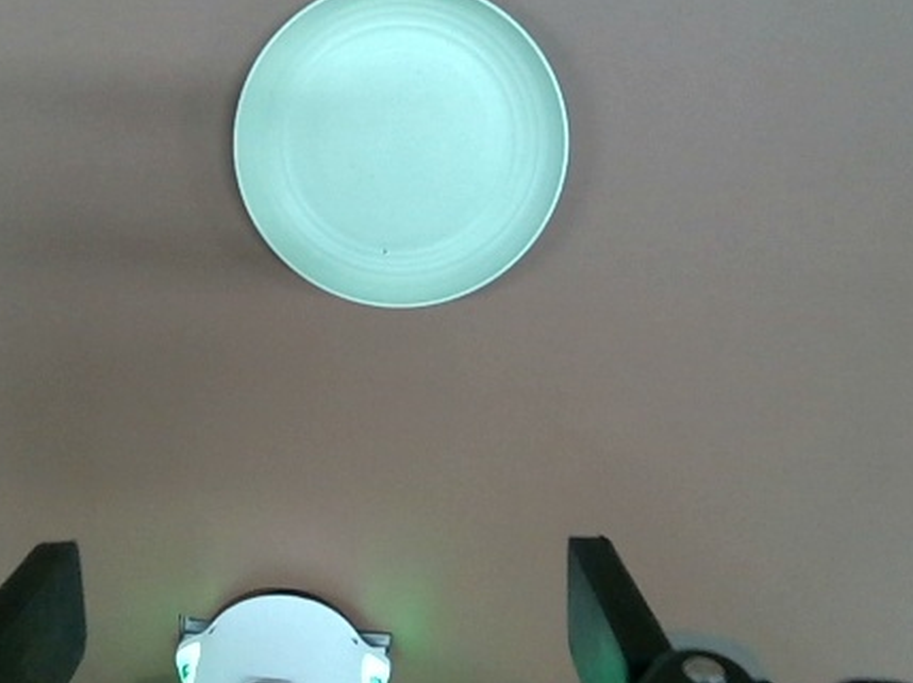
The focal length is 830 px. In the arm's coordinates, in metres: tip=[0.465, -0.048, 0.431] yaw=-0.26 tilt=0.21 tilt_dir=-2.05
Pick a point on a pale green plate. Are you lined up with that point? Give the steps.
Pale green plate: at (401, 135)
Where the gripper would land: (385, 141)
Offset right in the picture ≈ 0.011 m
Offset up in the picture ≈ 0.005 m
Picture right, in the arm's axes = (cos(yaw), sin(yaw)) = (cos(-0.26), sin(-0.26)) = (0.966, -0.257)
Picture up, in the arm's axes = (-sin(yaw), cos(yaw)) = (0.257, 0.966)
Move = offset right × picture right + offset up × picture up = 0.011 × (0.966, -0.257) + 0.005 × (0.257, 0.966) = (0.012, 0.002) m
Goal = tip + move = (0.465, -0.048) + (0.012, 0.002) = (0.477, -0.046) m
Length of the move = √(0.012² + 0.002²) = 0.012 m
Lined up (within 0.02 m)? 0.012 < 0.02, so yes
